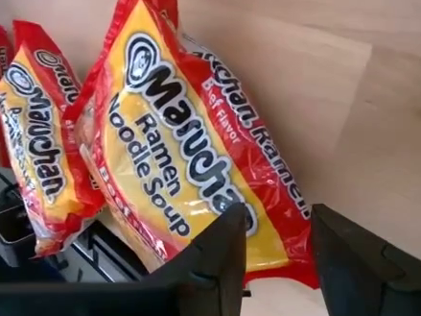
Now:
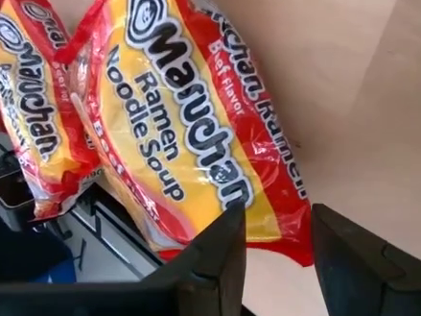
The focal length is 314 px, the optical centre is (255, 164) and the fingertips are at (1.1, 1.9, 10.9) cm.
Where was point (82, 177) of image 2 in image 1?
[86, 217]
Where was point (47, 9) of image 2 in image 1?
[57, 55]
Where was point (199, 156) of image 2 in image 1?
[201, 187]
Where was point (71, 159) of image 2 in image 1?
[76, 201]
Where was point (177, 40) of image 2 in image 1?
[172, 81]
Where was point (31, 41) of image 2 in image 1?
[41, 86]
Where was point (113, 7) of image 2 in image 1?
[112, 62]
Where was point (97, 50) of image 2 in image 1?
[100, 102]
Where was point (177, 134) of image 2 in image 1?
[179, 170]
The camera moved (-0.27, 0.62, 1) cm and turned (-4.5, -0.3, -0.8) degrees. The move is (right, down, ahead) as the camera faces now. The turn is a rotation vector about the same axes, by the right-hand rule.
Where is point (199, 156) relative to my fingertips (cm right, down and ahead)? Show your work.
In image 1: (201, 187)
Lens distortion: small
Without the rotation = (201, 187) rotated by (4.5, 0.3, 0.8) degrees = (203, 162)
Shift in y = 162 − 156 = 6 px, too small to triangulate
Estimated depth ≈ 11.3 cm
Right of the camera = (x − centre x) × depth ÷ focal length = (199 − 255) × 11.3 ÷ 314 = -2.0 cm
Down from the camera = (y − centre y) × depth ÷ focal length = (156 − 164) × 11.3 ÷ 314 = -0.3 cm
Offset = (right, down, depth) − fingertips = (-2.0, -0.3, 11.3) − (1.1, 1.9, 10.9) = (-3.1, -2.2, 0.4) cm
Would the fingertips close on that exact spot? no
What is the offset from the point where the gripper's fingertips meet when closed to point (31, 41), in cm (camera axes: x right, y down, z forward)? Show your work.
In image 1: (41, 86)
Lens distortion: small
Without the rotation = (41, 86) rotated by (4.5, 0.3, 0.8) degrees = (40, 57)
Shift in y = 57 − 41 = 16 px
Pixels from centre = 57 − 164 = -107 px
Depth = (focal length × move down − pixels from centre × move ahead) ÷ shift = (314 × 0.62 − (-107) × 1) ÷ 16 = (194.68 − (-107)) ÷ 16 = 301.68 ÷ 16 = 18.9 cm
Right of the camera ≈ -13.7 cm
Down from the camera ≈ -7.5 cm
Offset = (right, down, depth) − fingertips = (-13.7, -7.5, 18.9) − (1.1, 1.9, 10.9) = (-14.8, -9.4, 8.0) cm
Would the fingertips close on that exact spot? no
